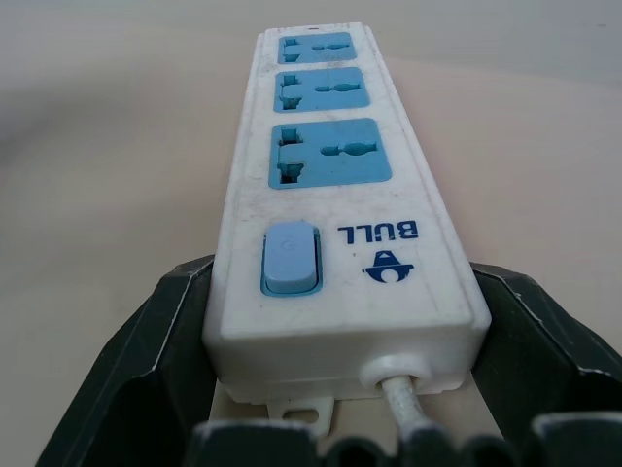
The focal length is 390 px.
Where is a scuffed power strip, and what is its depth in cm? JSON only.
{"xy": [346, 291], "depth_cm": 7.6}
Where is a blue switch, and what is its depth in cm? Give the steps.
Location: (290, 258)
Edge pixels: (263, 257), (316, 257)
Size in the image = 316 - 263 = 53 px
True size ≈ 1.1 cm
Distance = focal length × true size / size in the image = 390 × 1.1 / 53 = 8.1 cm
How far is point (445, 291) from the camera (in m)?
0.073
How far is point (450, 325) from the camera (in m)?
0.070
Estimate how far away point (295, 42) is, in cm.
17.1
